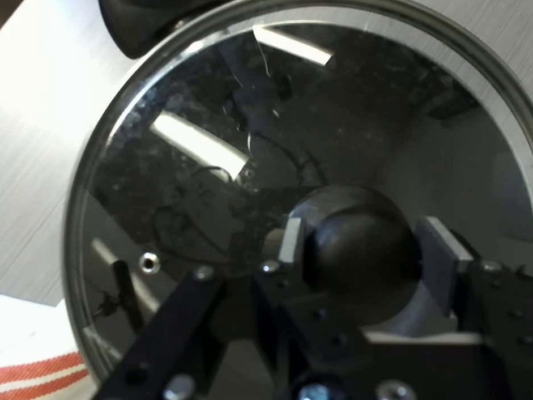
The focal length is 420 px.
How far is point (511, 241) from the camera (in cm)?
21.3
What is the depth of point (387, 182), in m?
0.205
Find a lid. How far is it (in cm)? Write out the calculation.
Position in the image: (313, 93)
Edge pixels: (67, 213), (531, 103)
Apparent size = √((531 - 67)² + (213 - 103)²) = 477 px
Physical size ≈ 23.2 cm
Depth = focal length × physical size / apparent size = 420 × 23.2 / 477 = 20.4 cm
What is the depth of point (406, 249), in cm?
15.7
